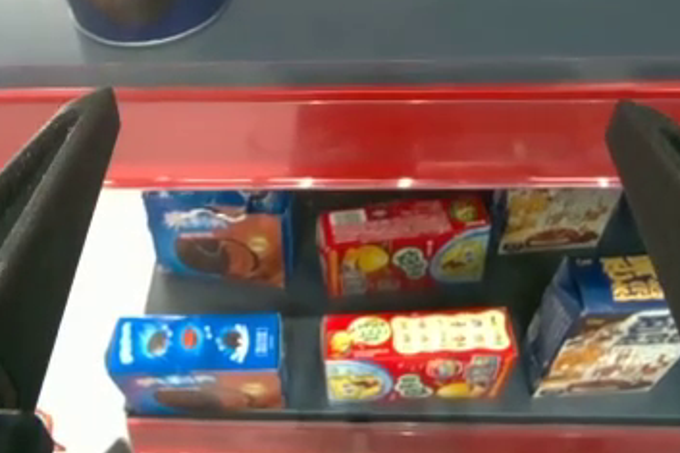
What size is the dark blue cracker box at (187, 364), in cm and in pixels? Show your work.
Actual span ≈ 13.5 cm
Opposite edges: (106, 366), (282, 363)
Span in the image = √((282 − 106)² + (366 − 363)²) = 176 px
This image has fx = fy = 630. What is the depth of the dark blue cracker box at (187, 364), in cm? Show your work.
Distance = focal length × actual span ÷ span in the image = 630 × 13.5 ÷ 176 = 48.3 cm
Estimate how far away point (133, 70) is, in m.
0.221
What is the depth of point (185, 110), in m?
0.222
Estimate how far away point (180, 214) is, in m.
0.575
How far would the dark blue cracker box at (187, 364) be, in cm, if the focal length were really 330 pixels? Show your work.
Distance = focal length × actual span ÷ span in the image = 330 × 13.5 ÷ 176 = 25.3 cm
